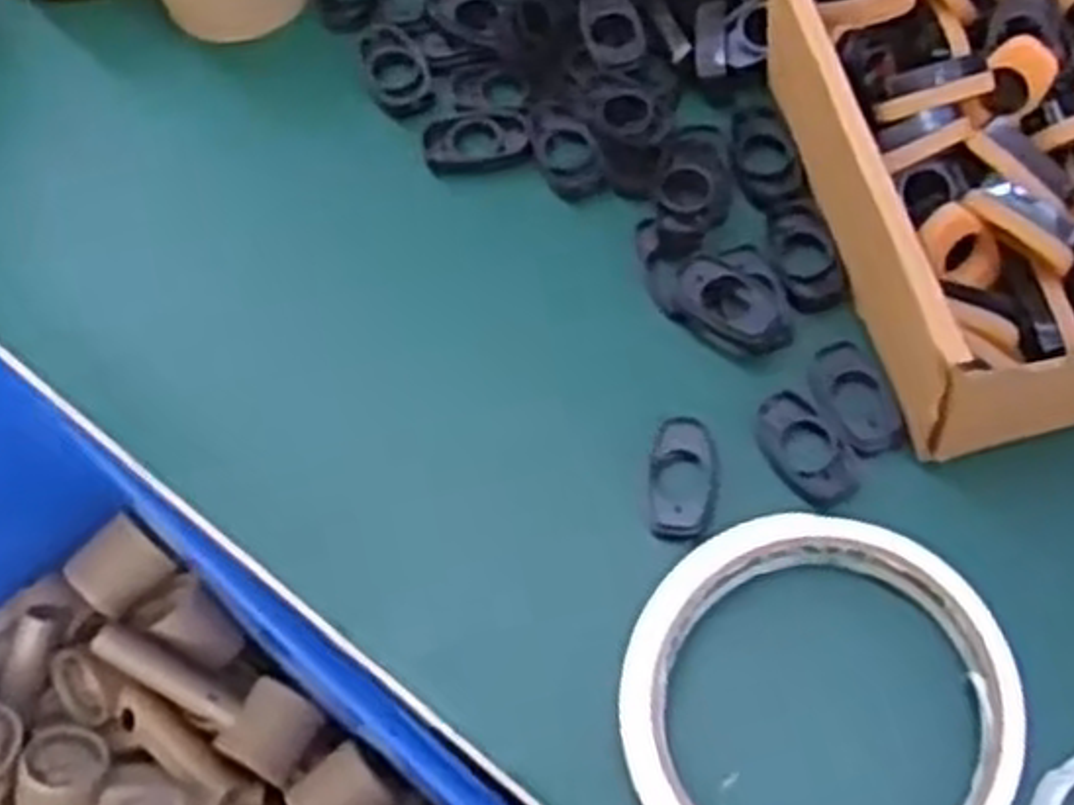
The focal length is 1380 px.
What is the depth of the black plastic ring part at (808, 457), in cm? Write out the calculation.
Edges: (762, 400), (844, 501)
True size ~ 3.5 cm
Apparent size = sqrt((844 - 762)**2 + (501 - 400)**2) = 130 px
Depth = focal length * true size / apparent size = 1380 * 3.5 / 130 = 37.2 cm
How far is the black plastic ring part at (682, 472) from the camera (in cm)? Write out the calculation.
Edges: (682, 416), (682, 542)
True size ~ 3.3 cm
Apparent size = 542 - 416 = 126 px
Depth = focal length * true size / apparent size = 1380 * 3.3 / 126 = 36.1 cm
